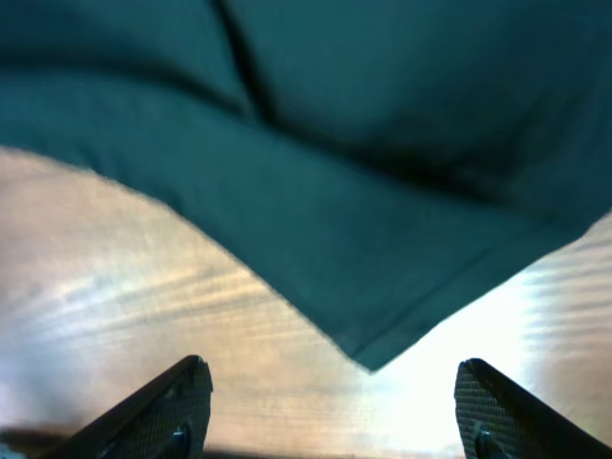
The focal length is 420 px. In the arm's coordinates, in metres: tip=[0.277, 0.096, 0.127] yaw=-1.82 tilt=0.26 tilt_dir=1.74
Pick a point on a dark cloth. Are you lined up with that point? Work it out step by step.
Dark cloth: at (393, 140)
Going straight down, the gripper lands at: (398, 162)
Gap right in the image: about -0.004 m
Gap up in the image: about 0.010 m
Image right, in the arm's axes = (cos(yaw), sin(yaw)) = (cos(-1.82), sin(-1.82)) = (-0.247, -0.969)
Image up, in the arm's axes = (-sin(yaw), cos(yaw)) = (0.969, -0.247)
Move = gap right * image right + gap up * image up = -0.004 * (-0.247, -0.969) + 0.010 * (0.969, -0.247) = (0.011, 0.001) m
Goal = tip + move = (0.277, 0.096) + (0.011, 0.001) = (0.288, 0.097) m
Length of the move = sqrt(0.011^2 + 0.001^2) = 0.011 m
Lined up (within 0.02 m)? 0.011 < 0.02, so yes
